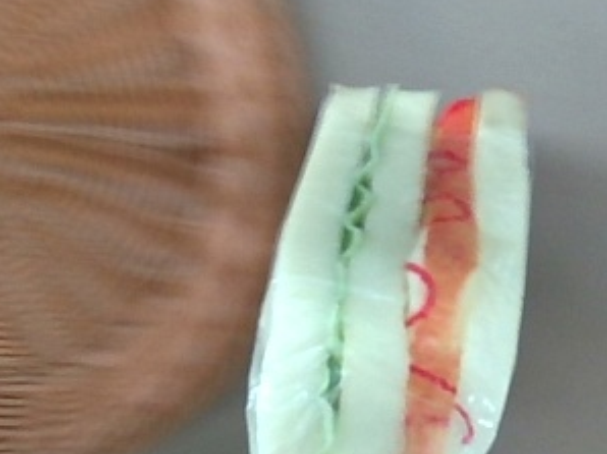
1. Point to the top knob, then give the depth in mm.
I don't see the top knob anywhere in the frame.
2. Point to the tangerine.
I don't see the tangerine anywhere in the frame.
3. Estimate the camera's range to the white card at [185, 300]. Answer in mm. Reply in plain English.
I can't find the white card in this picture.
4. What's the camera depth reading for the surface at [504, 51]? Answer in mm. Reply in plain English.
The camera is 302 mm from the surface at [504, 51].
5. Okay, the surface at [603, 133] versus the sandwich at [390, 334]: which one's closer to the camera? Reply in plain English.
The sandwich at [390, 334], it seems.
